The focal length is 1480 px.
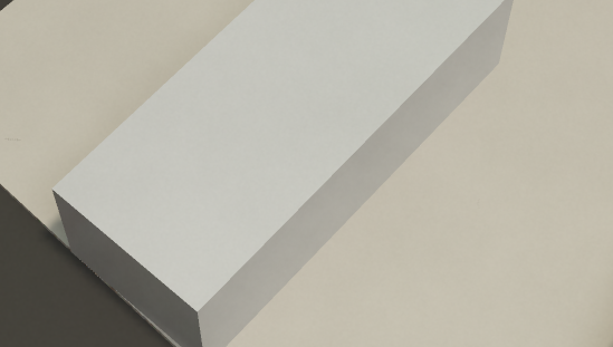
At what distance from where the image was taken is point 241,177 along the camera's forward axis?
44.2 cm

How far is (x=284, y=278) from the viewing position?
0.47 m

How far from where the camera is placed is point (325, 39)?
46.5 centimetres

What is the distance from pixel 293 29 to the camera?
1.531 ft

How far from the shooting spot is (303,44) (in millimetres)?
464

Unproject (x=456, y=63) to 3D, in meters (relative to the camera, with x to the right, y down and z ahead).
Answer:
(0.048, -0.035, 0.473)

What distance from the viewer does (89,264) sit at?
474 mm

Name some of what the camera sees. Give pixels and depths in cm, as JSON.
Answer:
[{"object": "block", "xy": [285, 125], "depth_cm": 45.0}]

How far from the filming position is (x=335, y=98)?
45.5cm

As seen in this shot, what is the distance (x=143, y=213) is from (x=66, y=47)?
0.10 metres

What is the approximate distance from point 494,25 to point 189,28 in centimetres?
11.0

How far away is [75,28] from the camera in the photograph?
520 mm

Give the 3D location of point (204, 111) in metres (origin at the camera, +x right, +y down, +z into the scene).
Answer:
(-0.031, -0.019, 0.453)
